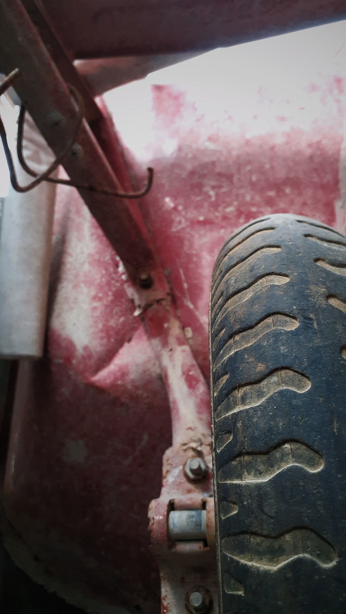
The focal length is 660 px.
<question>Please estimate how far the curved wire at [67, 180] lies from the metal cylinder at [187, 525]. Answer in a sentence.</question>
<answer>A straight line from the curved wire at [67, 180] to the metal cylinder at [187, 525] would be 321mm long.</answer>
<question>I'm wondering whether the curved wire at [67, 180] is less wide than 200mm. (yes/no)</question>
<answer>yes</answer>
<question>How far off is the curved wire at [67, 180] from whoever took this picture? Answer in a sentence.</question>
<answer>The distance from the camera to the curved wire at [67, 180] is 612mm.</answer>
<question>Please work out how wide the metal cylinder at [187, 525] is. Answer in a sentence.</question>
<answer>The breadth of the metal cylinder at [187, 525] is about 29mm.</answer>
